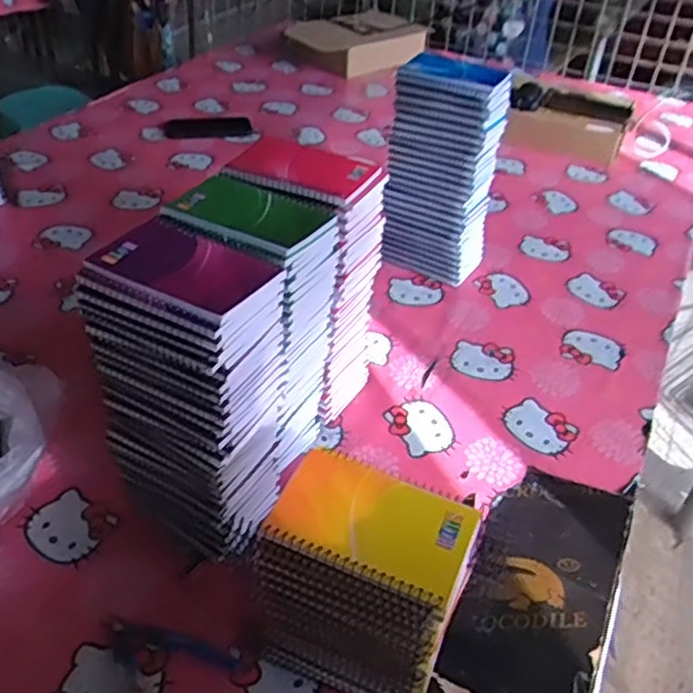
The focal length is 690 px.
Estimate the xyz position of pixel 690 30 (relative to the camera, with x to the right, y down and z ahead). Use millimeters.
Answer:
(909, -835, 1829)

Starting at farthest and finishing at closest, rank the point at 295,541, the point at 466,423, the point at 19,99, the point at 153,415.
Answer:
the point at 19,99
the point at 466,423
the point at 153,415
the point at 295,541

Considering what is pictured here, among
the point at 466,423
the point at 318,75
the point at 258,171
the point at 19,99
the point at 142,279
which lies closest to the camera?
the point at 142,279

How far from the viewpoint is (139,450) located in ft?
2.044

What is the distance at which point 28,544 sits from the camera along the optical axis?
0.659 meters

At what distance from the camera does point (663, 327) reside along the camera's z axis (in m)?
1.055

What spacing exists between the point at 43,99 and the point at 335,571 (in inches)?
89.14

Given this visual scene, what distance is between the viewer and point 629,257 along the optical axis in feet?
3.819

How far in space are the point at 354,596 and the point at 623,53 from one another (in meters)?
1.986

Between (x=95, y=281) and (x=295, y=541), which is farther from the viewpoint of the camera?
(x=95, y=281)

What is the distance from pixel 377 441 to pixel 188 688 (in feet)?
1.077

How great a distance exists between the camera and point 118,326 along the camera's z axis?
530 millimetres

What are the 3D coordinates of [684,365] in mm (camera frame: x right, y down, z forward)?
(1194, 69, 2449)

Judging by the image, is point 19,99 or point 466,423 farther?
point 19,99

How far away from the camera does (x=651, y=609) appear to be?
5.566 ft

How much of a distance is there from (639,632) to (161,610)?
140.9cm

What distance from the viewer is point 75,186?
121.9cm

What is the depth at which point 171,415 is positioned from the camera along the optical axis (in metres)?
0.566

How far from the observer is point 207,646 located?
58.8cm

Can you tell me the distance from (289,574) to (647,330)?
0.742 m

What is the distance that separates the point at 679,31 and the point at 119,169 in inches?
59.72

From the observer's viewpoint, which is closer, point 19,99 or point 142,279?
point 142,279

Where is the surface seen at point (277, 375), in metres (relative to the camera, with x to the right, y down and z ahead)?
(-0.062, 0.026, 0.617)
